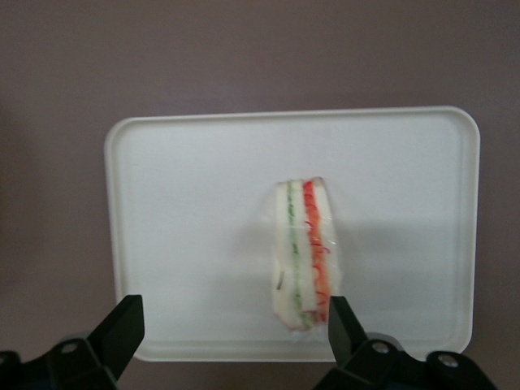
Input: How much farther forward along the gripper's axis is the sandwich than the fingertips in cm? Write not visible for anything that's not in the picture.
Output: 11.9
